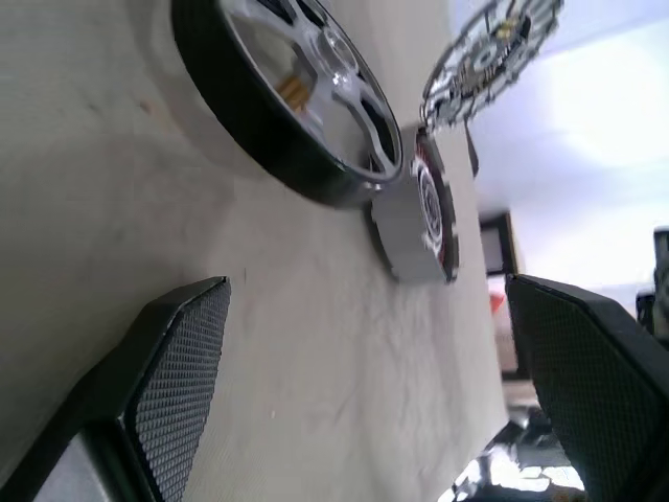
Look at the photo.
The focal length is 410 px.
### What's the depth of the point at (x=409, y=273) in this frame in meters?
0.225 m.

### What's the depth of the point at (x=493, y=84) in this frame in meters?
0.247 m.

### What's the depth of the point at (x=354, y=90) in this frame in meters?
0.138 m.

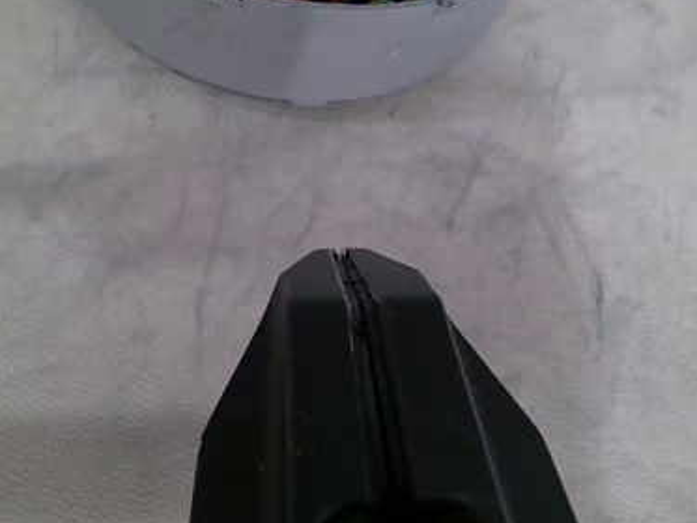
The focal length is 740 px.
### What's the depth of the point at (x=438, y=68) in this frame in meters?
0.138 m.

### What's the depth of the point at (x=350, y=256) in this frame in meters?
0.096 m.

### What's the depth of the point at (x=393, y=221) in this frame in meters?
0.131 m.

